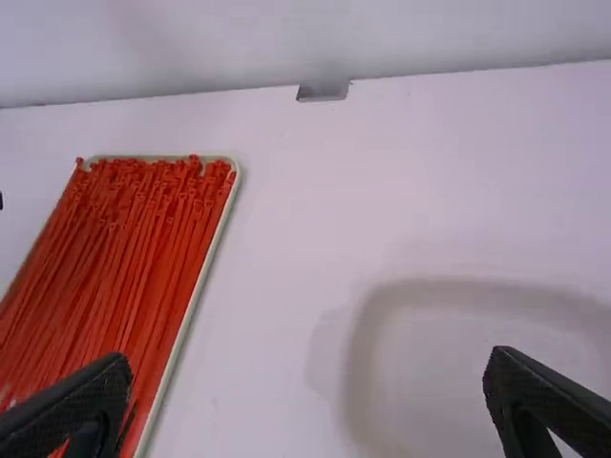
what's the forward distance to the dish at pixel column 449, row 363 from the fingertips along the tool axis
138 millimetres forward.

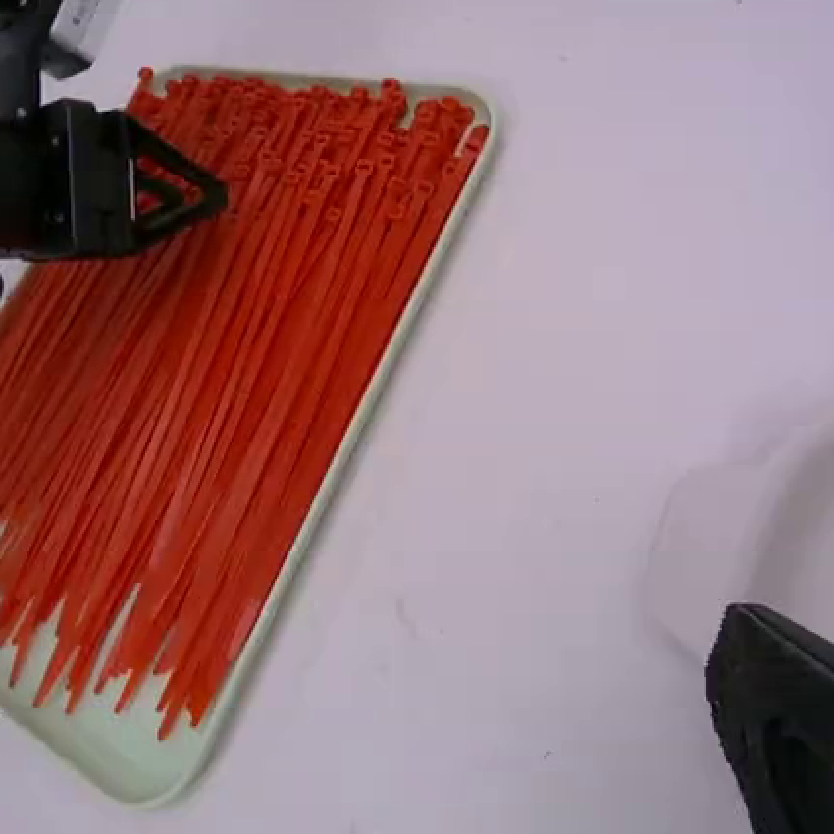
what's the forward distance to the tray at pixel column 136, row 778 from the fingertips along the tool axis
145 millimetres forward.

